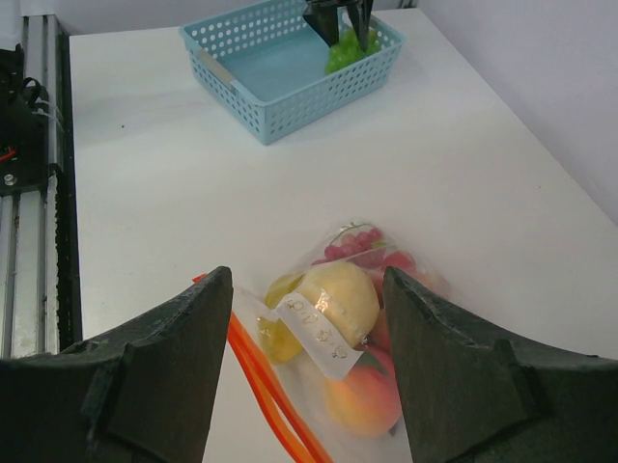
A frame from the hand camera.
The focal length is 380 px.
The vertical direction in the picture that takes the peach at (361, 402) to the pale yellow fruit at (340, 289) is up.
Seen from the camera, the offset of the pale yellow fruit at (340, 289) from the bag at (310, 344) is 2.5 centimetres to the right, 3.9 centimetres up and 2.8 centimetres forward.
